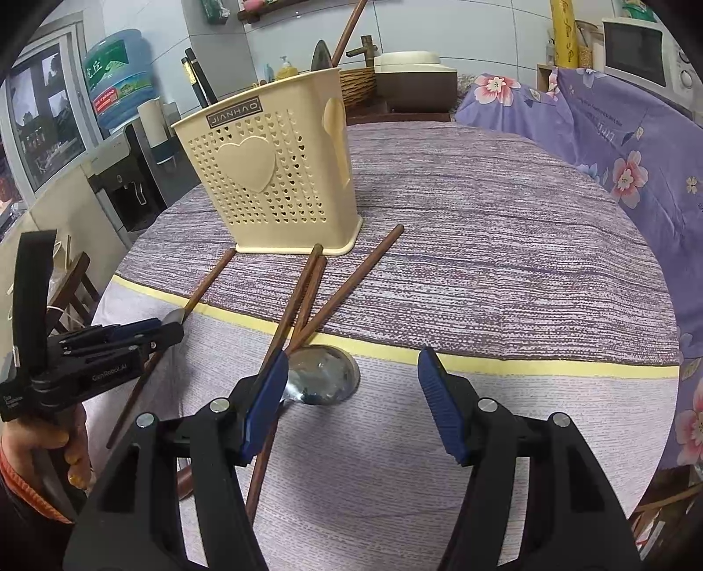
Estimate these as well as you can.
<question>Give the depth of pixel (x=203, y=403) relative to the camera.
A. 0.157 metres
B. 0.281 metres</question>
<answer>A. 0.157 metres</answer>
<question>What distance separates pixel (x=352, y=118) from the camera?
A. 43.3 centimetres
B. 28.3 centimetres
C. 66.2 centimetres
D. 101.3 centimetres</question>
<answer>C. 66.2 centimetres</answer>
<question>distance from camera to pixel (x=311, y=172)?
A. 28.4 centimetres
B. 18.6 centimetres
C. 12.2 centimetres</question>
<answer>B. 18.6 centimetres</answer>
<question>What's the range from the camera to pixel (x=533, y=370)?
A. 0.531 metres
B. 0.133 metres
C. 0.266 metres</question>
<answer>B. 0.133 metres</answer>
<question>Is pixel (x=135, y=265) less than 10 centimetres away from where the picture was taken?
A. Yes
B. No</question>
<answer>B. No</answer>
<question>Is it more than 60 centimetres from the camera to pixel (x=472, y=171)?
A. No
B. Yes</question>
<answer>A. No</answer>
